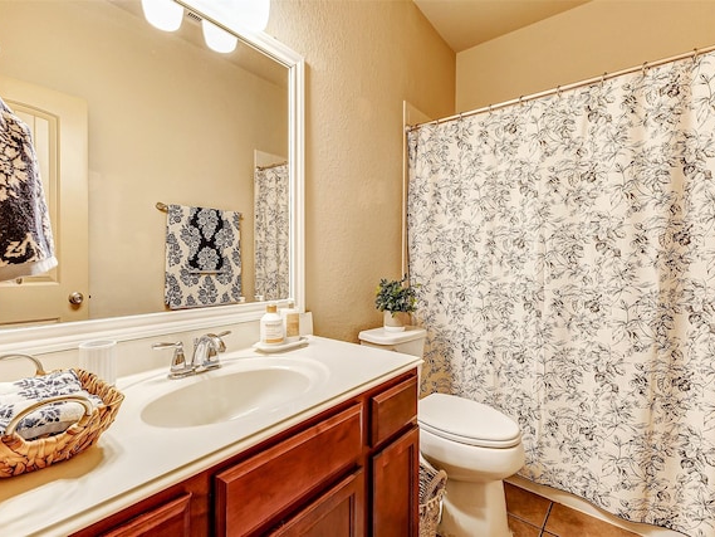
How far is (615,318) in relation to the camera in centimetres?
153

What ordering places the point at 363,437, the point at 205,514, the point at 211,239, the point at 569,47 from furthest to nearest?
the point at 569,47 → the point at 211,239 → the point at 363,437 → the point at 205,514

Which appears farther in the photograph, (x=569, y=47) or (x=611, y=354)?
(x=569, y=47)

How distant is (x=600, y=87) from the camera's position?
1.56 meters

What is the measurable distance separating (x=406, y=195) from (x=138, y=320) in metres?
1.54

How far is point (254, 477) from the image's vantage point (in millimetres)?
648

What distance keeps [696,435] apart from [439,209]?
1399 millimetres

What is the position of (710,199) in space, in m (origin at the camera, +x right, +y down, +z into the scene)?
(1.29, -0.25, 1.36)

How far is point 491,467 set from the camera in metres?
1.34

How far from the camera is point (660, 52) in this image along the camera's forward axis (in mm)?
2073

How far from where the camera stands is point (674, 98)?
1.42 metres

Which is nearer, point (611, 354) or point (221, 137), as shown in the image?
point (221, 137)

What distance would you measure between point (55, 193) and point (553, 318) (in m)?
1.84

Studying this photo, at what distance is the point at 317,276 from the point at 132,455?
3.30 feet

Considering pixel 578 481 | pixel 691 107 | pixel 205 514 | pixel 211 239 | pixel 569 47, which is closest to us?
pixel 205 514

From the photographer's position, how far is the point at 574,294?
1.62 meters

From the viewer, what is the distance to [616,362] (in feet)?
5.03

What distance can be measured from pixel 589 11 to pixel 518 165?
1.35 meters

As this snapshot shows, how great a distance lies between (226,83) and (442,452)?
5.06 feet

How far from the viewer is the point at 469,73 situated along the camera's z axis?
2721mm

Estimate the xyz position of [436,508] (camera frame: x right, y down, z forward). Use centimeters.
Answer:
(29, 89, 136)

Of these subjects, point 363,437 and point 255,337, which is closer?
point 363,437

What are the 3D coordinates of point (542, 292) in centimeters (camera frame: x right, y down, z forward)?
(84, 11, 169)
